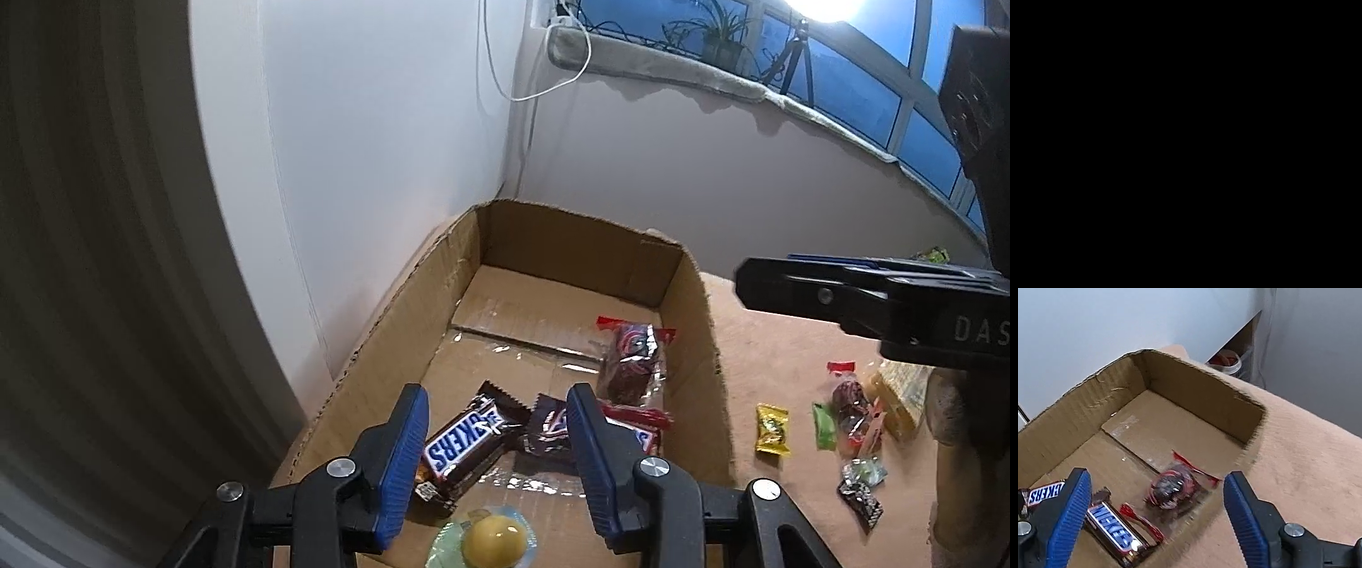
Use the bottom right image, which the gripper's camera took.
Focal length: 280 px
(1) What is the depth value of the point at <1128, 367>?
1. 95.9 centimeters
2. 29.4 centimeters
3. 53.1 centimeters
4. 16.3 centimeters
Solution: 2
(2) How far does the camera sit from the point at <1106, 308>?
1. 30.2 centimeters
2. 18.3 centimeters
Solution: 1
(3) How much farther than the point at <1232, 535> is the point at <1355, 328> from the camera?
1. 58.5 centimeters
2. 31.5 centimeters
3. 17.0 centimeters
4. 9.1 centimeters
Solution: 2
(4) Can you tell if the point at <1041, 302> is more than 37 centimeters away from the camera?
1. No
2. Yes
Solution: 1
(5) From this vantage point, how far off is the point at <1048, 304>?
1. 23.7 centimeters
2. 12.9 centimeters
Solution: 1
